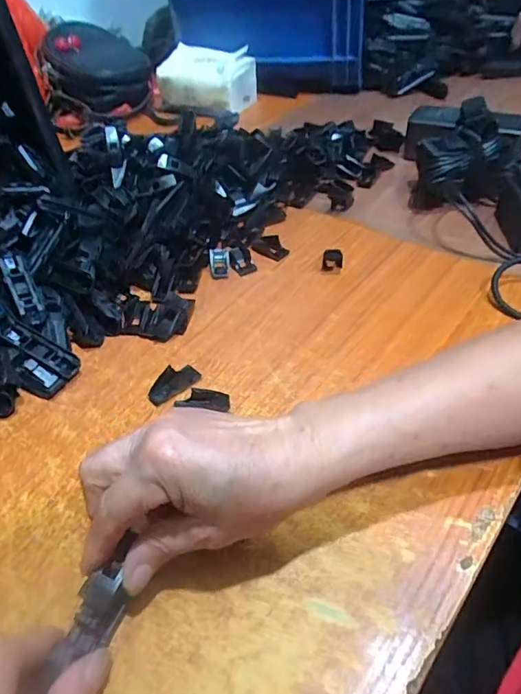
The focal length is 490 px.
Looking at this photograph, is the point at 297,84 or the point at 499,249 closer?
the point at 499,249

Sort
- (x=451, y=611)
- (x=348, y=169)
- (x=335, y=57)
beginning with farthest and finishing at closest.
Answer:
(x=335, y=57)
(x=348, y=169)
(x=451, y=611)

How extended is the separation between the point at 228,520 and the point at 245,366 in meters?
0.168

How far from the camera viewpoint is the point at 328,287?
1.474 feet

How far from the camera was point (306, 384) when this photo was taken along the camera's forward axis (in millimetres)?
374

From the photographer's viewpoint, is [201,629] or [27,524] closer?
[201,629]

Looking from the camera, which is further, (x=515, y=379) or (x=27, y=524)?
(x=27, y=524)

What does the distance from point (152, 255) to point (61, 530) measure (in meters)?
0.261

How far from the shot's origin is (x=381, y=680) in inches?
9.30

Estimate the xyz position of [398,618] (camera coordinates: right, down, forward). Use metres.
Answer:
(0.072, 0.142, 0.254)

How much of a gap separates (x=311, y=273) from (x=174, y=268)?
130 mm

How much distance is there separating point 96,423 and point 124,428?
0.025 m

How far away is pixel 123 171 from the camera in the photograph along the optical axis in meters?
0.577

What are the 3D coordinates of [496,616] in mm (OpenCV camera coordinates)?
(210, 240, 433)

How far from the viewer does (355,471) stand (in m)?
0.250

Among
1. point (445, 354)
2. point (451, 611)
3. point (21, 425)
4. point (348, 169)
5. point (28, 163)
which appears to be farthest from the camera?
point (348, 169)

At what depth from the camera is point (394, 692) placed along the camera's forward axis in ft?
0.762

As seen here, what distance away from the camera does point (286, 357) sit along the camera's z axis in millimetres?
393

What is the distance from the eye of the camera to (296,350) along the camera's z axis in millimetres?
399

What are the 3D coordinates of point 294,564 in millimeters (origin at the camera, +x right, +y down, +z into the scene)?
(19, 125, 279)

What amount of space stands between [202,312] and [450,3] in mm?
790

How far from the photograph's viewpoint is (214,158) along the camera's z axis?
564 millimetres

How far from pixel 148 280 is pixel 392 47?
0.673 m
